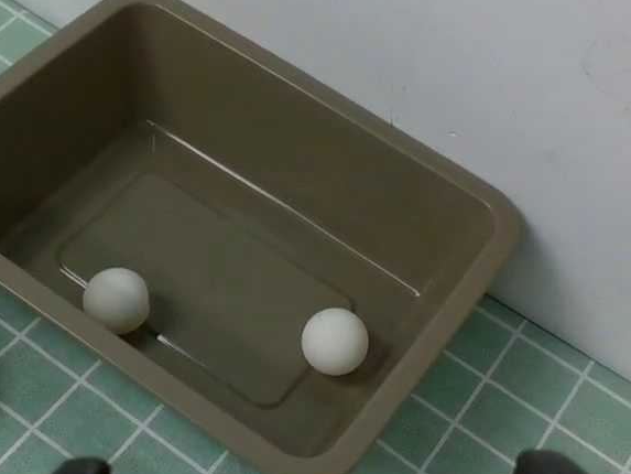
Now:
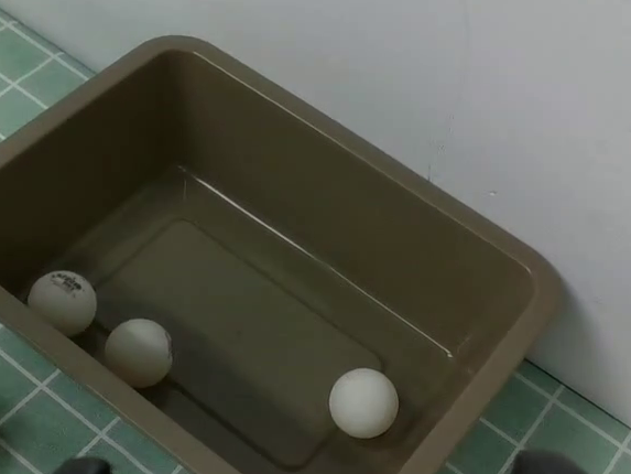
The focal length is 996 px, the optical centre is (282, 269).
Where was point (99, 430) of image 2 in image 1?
[78, 376]
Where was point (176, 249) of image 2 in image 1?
[147, 201]
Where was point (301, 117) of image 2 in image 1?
[265, 65]
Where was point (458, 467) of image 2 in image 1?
[425, 399]
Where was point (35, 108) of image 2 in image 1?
[0, 65]
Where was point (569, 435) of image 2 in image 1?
[533, 366]
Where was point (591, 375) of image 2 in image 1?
[552, 307]
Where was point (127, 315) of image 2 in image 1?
[103, 265]
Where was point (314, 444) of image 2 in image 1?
[288, 383]
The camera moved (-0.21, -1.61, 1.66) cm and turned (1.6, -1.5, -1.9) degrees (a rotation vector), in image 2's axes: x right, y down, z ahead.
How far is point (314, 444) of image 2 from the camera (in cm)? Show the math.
Same point in image 1: (288, 383)
Lens distortion: small
Corrected for the turn = (288, 383) rotated by (-1.6, 1.5, 1.9) degrees = (310, 412)
Shift in y = 412 - 444 = -32 px
Pixels from centre = 412 - 269 = 143 px
Depth = (focal length * move down - pixels from centre * move ahead) / shift = (996 * (-1.61) - 143 * 1.66) / (-32) = (-1603.56 - 237.38) / (-32) = -1840.94 / (-32) = 57.5 cm
